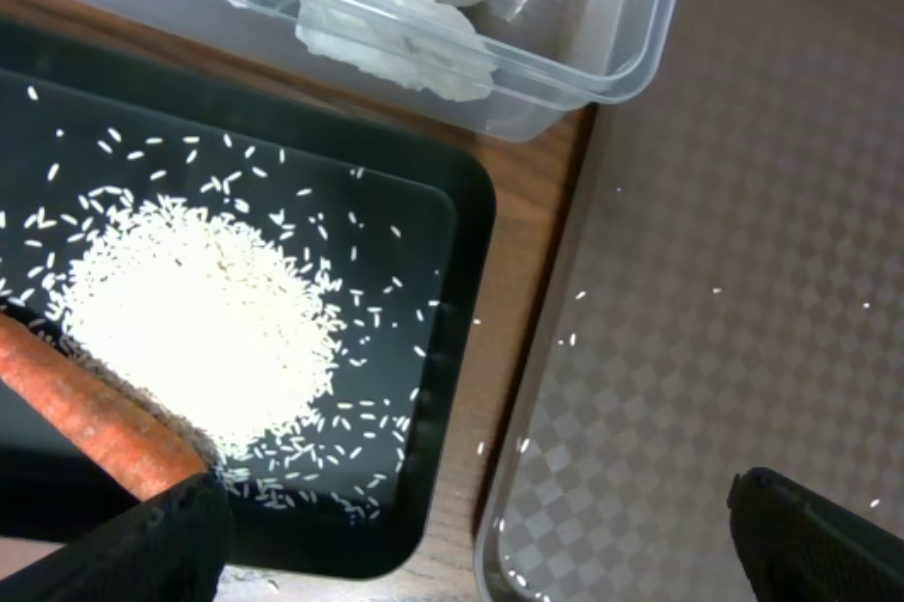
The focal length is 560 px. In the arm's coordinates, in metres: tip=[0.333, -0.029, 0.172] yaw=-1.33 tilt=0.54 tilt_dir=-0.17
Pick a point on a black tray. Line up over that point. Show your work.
Black tray: at (16, 485)
Spot straight below the gripper: (388, 384)
Error right in the picture ≈ -0.157 m
Error up in the picture ≈ -0.042 m
Picture right, in the arm's axes = (cos(yaw), sin(yaw)) = (cos(-1.33), sin(-1.33)) = (0.238, -0.971)
Picture up, in the arm's axes = (-sin(yaw), cos(yaw)) = (0.971, 0.238)
Move = error right * picture right + error up * picture up = -0.157 * (0.238, -0.971) + (-0.042) * (0.971, 0.238) = (-0.078, 0.142) m
Target = tip + move = (0.333, -0.029) + (-0.078, 0.142) = (0.255, 0.113) m
Distance to move = sqrt((-0.078)^2 + 0.142^2) = 0.162 m
Lined up before the move (within 0.02 m)? 0.162 >= 0.02, so no
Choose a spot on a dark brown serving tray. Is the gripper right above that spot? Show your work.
Dark brown serving tray: at (785, 287)
Spot straight below the gripper: (388, 384)
Error right in the picture ≈ 0.224 m
Error up in the picture ≈ 0.053 m
Picture right, in the arm's axes = (cos(yaw), sin(yaw)) = (cos(-1.33), sin(-1.33)) = (0.238, -0.971)
Picture up, in the arm's axes = (-sin(yaw), cos(yaw)) = (0.971, 0.238)
Move = error right * picture right + error up * picture up = 0.224 * (0.238, -0.971) + 0.053 * (0.971, 0.238) = (0.105, -0.205) m
Target = tip + move = (0.333, -0.029) + (0.105, -0.205) = (0.438, -0.234) m
Distance to move = sqrt(0.105^2 + (-0.205)^2) = 0.230 m
Lined up (within 0.02 m)? 0.230 >= 0.02, so no
